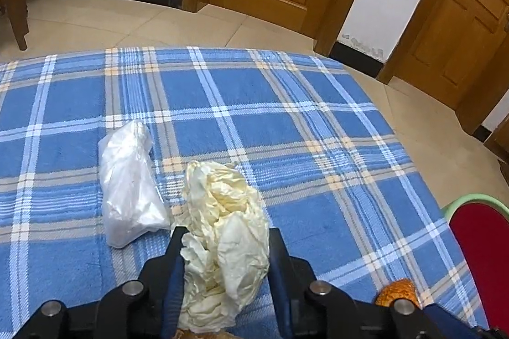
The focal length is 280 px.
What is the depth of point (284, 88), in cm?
26.8
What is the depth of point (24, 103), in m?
0.19
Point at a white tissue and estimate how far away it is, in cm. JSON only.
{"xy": [225, 251], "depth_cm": 8.5}
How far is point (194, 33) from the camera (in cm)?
143.8
